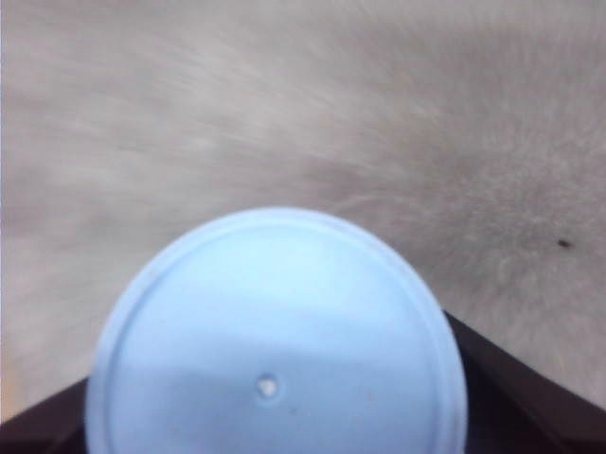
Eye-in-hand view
State how much farther from the camera the spot at (33, 113) is than the spot at (563, 30). (in metres)
The offset in depth of the spot at (33, 113) relative to the spot at (563, 30) is 0.046 metres.
Distance from camera to the spot at (457, 180): does it exceed 0.14 metres?
yep
How much distance separates the camera from the spot at (205, 156), in metres?
The spot at (205, 156) lies at roughly 0.233 metres from the camera.
